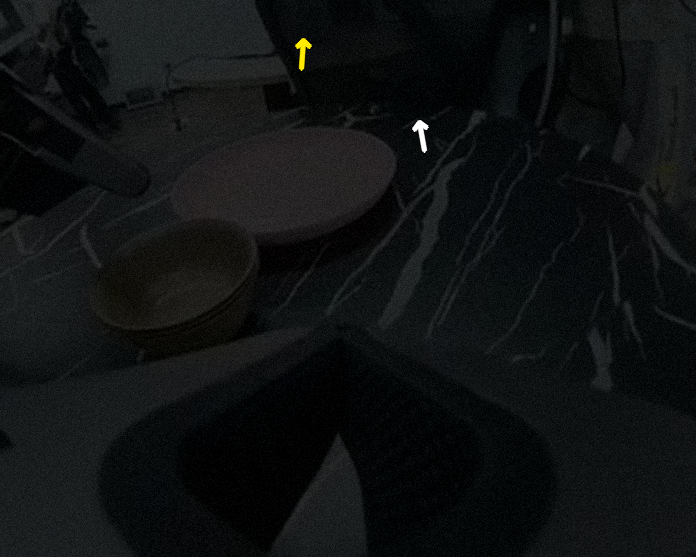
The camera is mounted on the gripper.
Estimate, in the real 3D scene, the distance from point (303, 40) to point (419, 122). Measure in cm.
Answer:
28.3
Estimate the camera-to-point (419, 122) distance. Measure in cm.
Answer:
55.4
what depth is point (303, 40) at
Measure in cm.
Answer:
59.6
